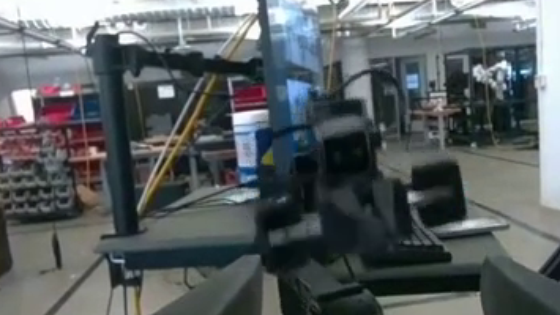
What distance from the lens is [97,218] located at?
18.469ft

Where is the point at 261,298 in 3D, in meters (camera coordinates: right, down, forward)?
(-0.004, 0.028, 0.101)

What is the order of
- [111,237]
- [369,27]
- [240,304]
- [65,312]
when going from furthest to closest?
[369,27] > [65,312] > [111,237] > [240,304]

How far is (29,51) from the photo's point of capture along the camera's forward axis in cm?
529.5

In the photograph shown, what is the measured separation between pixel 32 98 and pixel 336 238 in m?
5.301

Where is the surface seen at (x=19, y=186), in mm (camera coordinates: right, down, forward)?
(-2451, 286, 5058)

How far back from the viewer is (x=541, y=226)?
359.3 centimetres

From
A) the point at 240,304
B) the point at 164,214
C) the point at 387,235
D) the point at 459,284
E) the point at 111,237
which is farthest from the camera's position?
the point at 164,214

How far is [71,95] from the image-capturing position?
519.7cm

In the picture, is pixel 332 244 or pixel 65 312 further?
pixel 65 312

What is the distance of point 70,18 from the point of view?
5.328 m

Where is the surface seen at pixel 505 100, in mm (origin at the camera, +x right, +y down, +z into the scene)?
(2475, -633, 5435)

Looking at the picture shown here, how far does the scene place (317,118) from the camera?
50.1cm

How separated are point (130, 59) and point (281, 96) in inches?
12.23

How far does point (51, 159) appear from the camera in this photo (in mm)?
5056

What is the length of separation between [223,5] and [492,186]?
125.85 inches

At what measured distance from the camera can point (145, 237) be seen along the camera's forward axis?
1.018 m

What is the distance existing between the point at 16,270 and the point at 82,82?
78.31 inches

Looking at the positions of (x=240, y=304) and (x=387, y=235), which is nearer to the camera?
(x=240, y=304)

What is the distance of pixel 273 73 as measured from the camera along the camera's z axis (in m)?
0.974

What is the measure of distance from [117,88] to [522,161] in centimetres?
522.0

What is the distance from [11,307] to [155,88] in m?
2.141

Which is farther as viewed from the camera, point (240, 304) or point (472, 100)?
point (472, 100)
